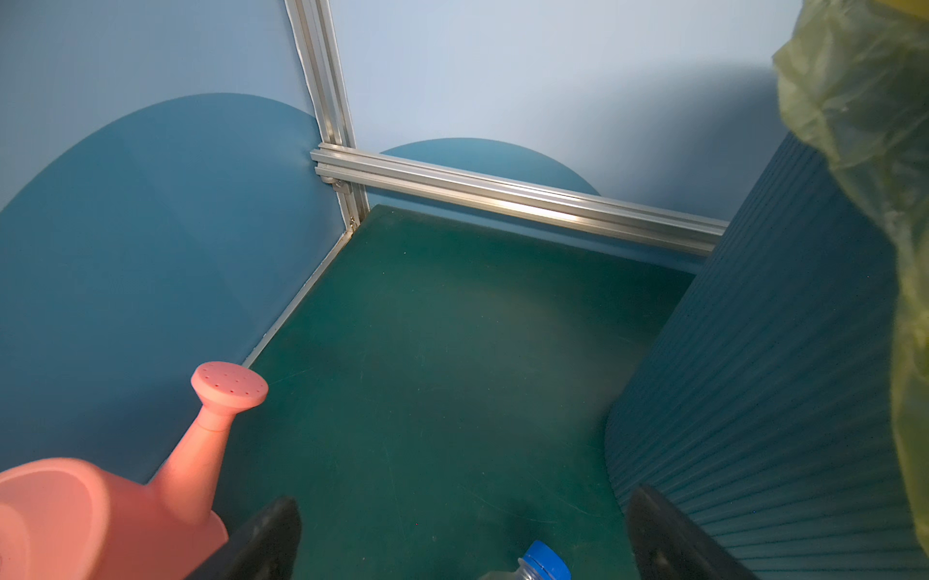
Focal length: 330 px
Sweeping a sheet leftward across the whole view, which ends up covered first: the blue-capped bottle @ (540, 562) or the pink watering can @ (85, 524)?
The blue-capped bottle.
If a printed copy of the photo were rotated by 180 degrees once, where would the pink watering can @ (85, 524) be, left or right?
Right.
